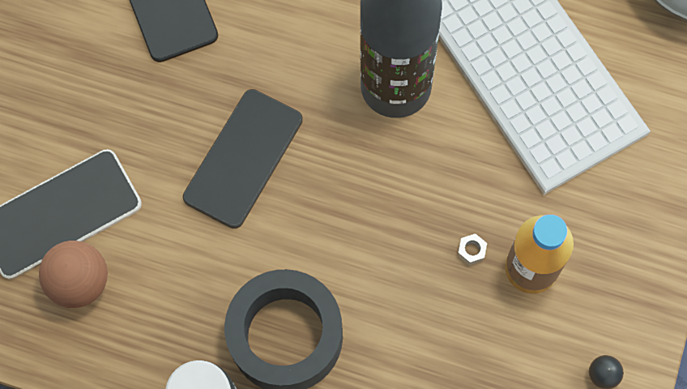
Prompt: More than 7.4 ft between the camera and the phone located at x=242, y=158? True or false?
Response: False

Prompt: Determine the distance from the ball located at x=606, y=372 to the phone located at x=242, y=158. Use a full sentence.
Response: The segment joining the ball located at x=606, y=372 and the phone located at x=242, y=158 has a length of 1.4 ft.

Prompt: Find the depth of the ball located at x=606, y=372. Use a full sentence.
Response: The camera sees the ball located at x=606, y=372 at a depth of 3.9 ft.

Prompt: Please tell me the depth of the nut located at x=478, y=243 as seen from the camera. Use a full sentence.
Response: Measured from the camera, the nut located at x=478, y=243 is 4.1 ft away.

Prompt: How far away does point x=620, y=106 sit from the point where this was shot? Use a full sentence.
Response: Relative to the camera, point x=620, y=106 sits at a depth of 4.2 ft.

Prompt: Point x=537, y=138 — depth? Tell me briefly.
Response: The distance between the lens and point x=537, y=138 is 4.2 ft.

Prompt: If you stretched a string from the nut located at x=478, y=243 straight to point x=329, y=318, how long would it be? Use a full sentence.
Response: From the nut located at x=478, y=243 to point x=329, y=318 it is 0.6 ft.

Prompt: Based on this photo, what's the distance between point x=620, y=106 and point x=101, y=262? Tell me briefly.
Response: The estimated distance from point x=101, y=262 to point x=620, y=106 is 1.8 ft.

